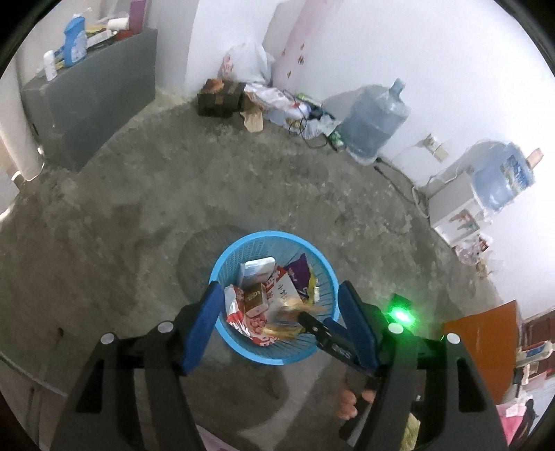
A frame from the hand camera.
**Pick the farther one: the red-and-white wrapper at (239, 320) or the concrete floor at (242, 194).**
It would be the concrete floor.

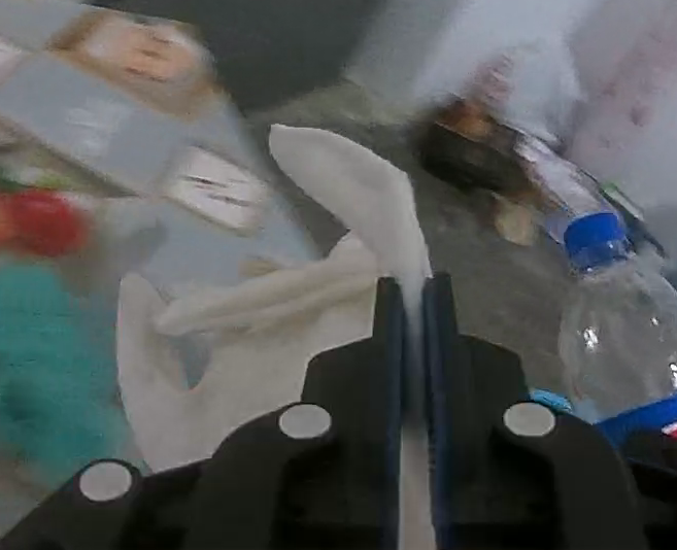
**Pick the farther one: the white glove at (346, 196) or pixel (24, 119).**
It would be pixel (24, 119).

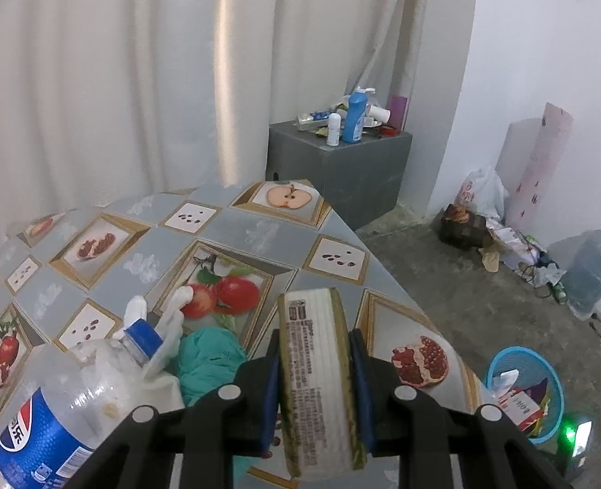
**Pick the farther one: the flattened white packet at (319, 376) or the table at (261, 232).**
It would be the table.

